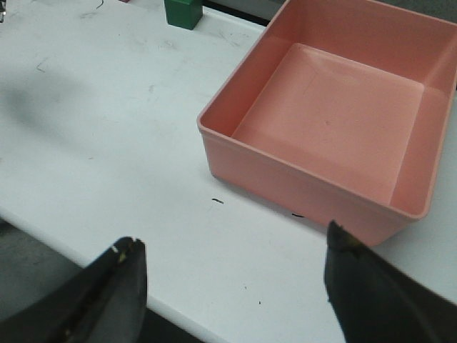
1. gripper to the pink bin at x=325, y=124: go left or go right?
right
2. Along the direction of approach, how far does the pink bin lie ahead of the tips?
approximately 389 mm
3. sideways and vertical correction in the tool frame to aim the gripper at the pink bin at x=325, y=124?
right 135 mm / down 53 mm
